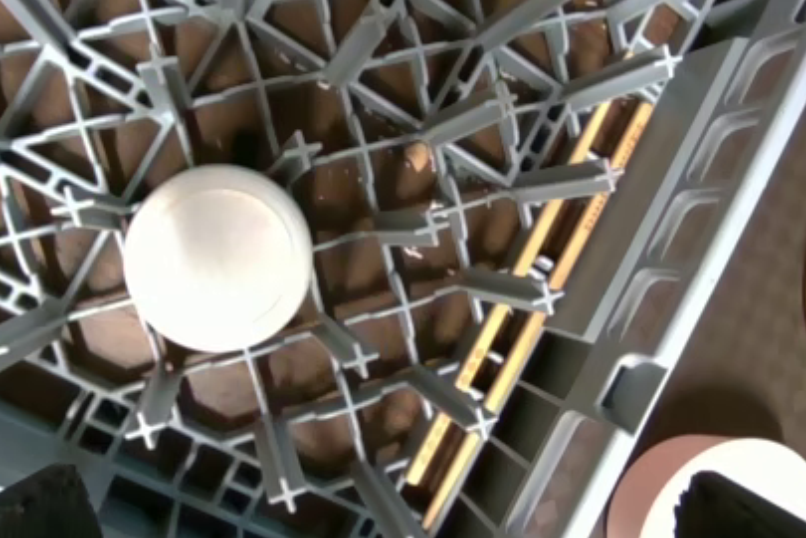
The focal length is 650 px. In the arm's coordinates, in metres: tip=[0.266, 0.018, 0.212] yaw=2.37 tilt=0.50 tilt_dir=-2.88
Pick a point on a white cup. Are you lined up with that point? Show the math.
White cup: at (217, 258)
Spot straight below the gripper: (257, 327)
Offset right in the picture ~ -0.021 m
Offset up in the picture ~ 0.034 m
Picture right, in the arm's axes = (cos(yaw), sin(yaw)) = (cos(2.37), sin(2.37)) = (-0.717, 0.697)
Picture up, in the arm's axes = (-sin(yaw), cos(yaw)) = (-0.697, -0.717)
Move = offset right * picture right + offset up * picture up = -0.021 * (-0.717, 0.697) + 0.034 * (-0.697, -0.717) = (-0.009, -0.039) m
Target = tip + move = (0.266, 0.018) + (-0.009, -0.039) = (0.257, -0.021) m
Length of the move = sqrt((-0.009)**2 + (-0.039)**2) = 0.040 m
Lined up (within 0.02 m)? 0.040 >= 0.02, so no
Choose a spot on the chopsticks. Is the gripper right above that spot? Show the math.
Chopsticks: at (578, 240)
Spot straight below the gripper: (257, 327)
Offset right in the picture ~ 0.157 m
Offset up in the picture ~ 0.042 m
Picture right, in the arm's axes = (cos(yaw), sin(yaw)) = (cos(2.37), sin(2.37)) = (-0.717, 0.697)
Picture up, in the arm's axes = (-sin(yaw), cos(yaw)) = (-0.697, -0.717)
Move = offset right * picture right + offset up * picture up = 0.157 * (-0.717, 0.697) + 0.042 * (-0.697, -0.717) = (-0.142, 0.079) m
Target = tip + move = (0.266, 0.018) + (-0.142, 0.079) = (0.124, 0.097) m
Length of the move = sqrt((-0.142)**2 + 0.079**2) = 0.162 m
Lined up (within 0.02 m)? 0.162 >= 0.02, so no
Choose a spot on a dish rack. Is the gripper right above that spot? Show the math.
Dish rack: at (679, 152)
Spot straight below the gripper: (257, 327)
Offset right in the picture ~ 0.190 m
Offset up in the picture ~ 0.084 m
Picture right, in the arm's axes = (cos(yaw), sin(yaw)) = (cos(2.37), sin(2.37)) = (-0.717, 0.697)
Picture up, in the arm's axes = (-sin(yaw), cos(yaw)) = (-0.697, -0.717)
Move = offset right * picture right + offset up * picture up = 0.190 * (-0.717, 0.697) + 0.084 * (-0.697, -0.717) = (-0.195, 0.072) m
Target = tip + move = (0.266, 0.018) + (-0.195, 0.072) = (0.071, 0.090) m
Length of the move = sqrt((-0.195)**2 + 0.072**2) = 0.208 m
Lined up (within 0.02 m)? 0.208 >= 0.02, so no
